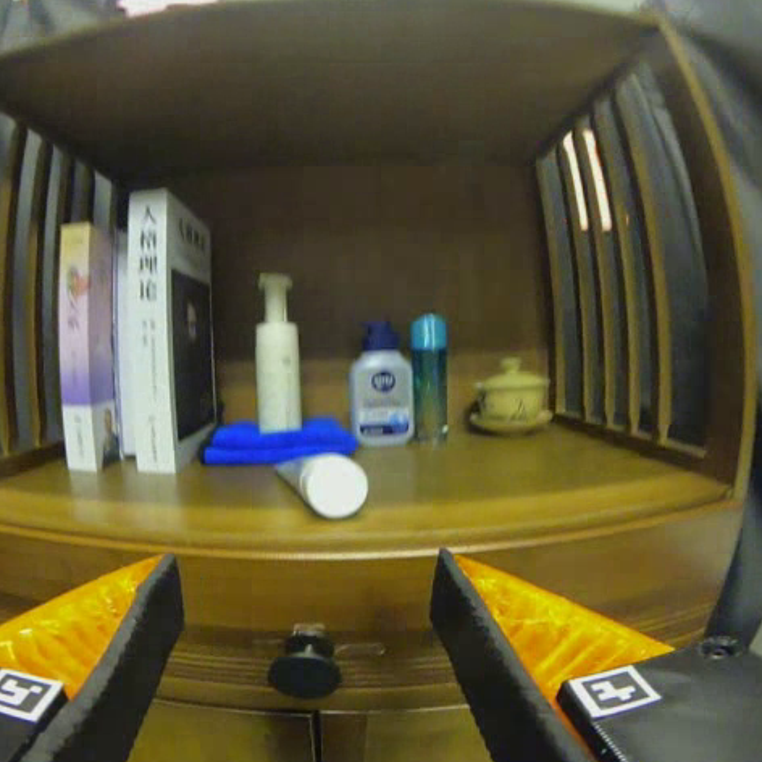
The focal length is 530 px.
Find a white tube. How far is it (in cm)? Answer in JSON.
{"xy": [328, 477], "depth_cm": 29.1}
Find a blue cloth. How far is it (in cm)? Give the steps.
Pixel: (242, 444)
Edge pixels: (206, 445), (353, 438)
Size in the image = sqrt((353 - 206)^2 + (445 - 438)^2) = 147 px
Real size: about 12.7 cm
Distance = focal length * real size / size in the image = 530 * 12.7 / 147 = 45.8 cm
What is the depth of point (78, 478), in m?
0.381
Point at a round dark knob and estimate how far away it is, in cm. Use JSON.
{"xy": [299, 670], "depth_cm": 21.8}
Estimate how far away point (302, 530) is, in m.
0.280
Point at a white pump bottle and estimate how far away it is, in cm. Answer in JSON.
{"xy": [278, 376], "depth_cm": 50.5}
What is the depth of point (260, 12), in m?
0.291
